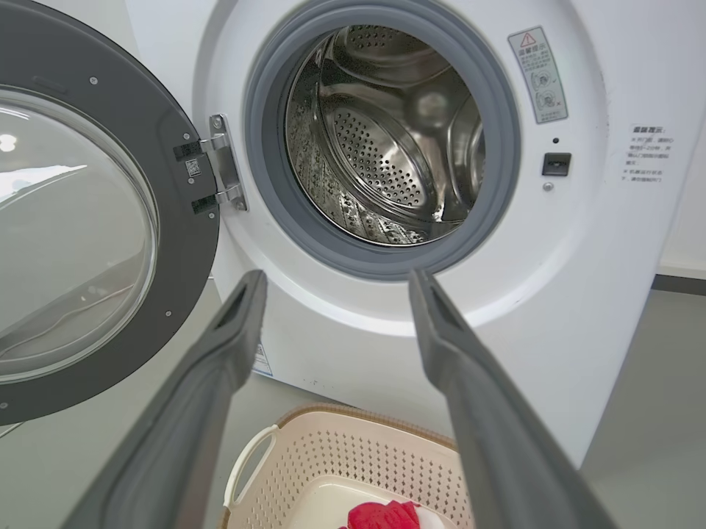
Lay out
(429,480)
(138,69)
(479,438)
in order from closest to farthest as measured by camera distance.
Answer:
(479,438), (138,69), (429,480)

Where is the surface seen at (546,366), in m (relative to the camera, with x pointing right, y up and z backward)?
(0.234, -0.124, -0.456)

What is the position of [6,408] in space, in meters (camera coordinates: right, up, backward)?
(-0.409, -0.172, -0.395)

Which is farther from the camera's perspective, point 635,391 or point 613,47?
point 635,391

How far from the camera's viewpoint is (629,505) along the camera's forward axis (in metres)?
0.524

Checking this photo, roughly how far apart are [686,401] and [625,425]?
0.432 feet

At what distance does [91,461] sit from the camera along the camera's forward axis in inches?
25.77

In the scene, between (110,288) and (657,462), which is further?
(657,462)

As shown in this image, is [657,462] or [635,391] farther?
[635,391]

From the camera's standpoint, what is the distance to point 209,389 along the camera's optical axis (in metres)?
0.074

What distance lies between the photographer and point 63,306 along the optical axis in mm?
400

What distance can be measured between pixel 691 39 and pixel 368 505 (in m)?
0.610

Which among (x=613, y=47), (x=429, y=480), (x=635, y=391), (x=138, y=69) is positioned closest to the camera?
(x=613, y=47)

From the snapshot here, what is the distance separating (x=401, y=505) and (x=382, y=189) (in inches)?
24.46

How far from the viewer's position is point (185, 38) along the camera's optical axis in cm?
42.6

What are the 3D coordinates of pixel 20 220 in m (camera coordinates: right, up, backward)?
(-0.342, 0.045, -0.346)

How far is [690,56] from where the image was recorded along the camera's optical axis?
0.266m

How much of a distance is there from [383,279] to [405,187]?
384 mm

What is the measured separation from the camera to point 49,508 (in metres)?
0.583

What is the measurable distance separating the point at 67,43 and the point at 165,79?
0.440 ft

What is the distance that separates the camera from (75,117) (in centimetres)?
35.7

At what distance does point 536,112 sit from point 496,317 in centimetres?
23.0

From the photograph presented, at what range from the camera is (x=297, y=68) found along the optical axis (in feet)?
1.446
